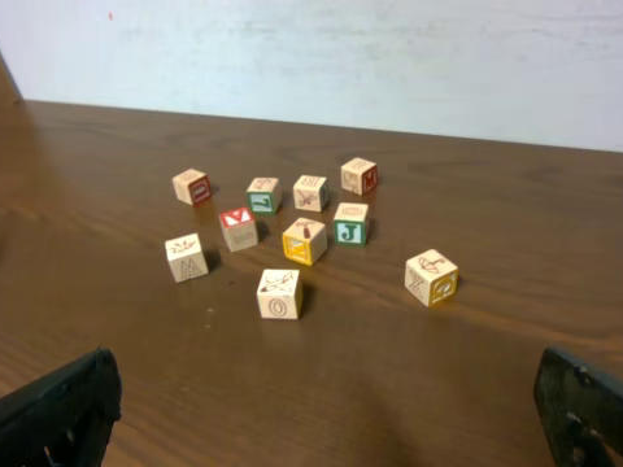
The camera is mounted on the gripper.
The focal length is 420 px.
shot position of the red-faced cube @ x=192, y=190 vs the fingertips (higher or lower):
higher
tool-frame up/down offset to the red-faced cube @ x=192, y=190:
down: 89 millimeters
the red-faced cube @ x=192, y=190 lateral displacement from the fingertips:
left: 152 millimeters
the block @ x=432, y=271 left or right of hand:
right
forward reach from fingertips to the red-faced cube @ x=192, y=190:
396 millimeters
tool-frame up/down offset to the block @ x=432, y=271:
down: 97 millimeters
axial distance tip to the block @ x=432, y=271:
220 millimeters
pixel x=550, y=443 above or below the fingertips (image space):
below
